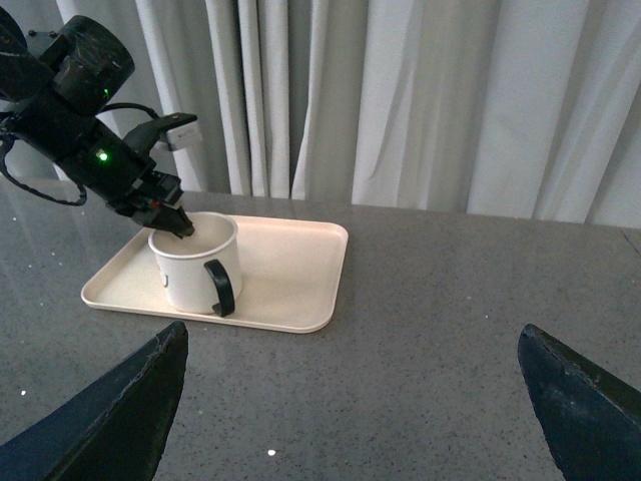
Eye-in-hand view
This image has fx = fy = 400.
**Question:** The spot at (x=346, y=277) is it farther from camera than the spot at (x=145, y=398)?
**Answer:** Yep

**Question:** The spot at (x=255, y=410) is it farther from camera than the spot at (x=520, y=142)?
**Answer:** Nope

**Question:** The spot at (x=597, y=391) is it farther from camera than the spot at (x=505, y=132)?
**Answer:** Nope

**Question:** Are the camera and the spot at (x=57, y=418) separated by more than 92 mm?
**Answer:** Nope

**Question:** What's the 3D distance the spot at (x=597, y=391) to the spot at (x=145, y=398)? (Unit: millimeters)
**Answer:** About 87 mm apart.

**Question:** Give an estimate of the distance between the spot at (x=520, y=142) and the spot at (x=255, y=410). (Unit: millimeters)
**Answer:** roughly 494 mm

**Question:** Based on this photo, what's the distance between the spot at (x=505, y=132) and the spot at (x=57, y=418)? (Unit: millimeters)
**Answer:** Somewhere around 611 mm.

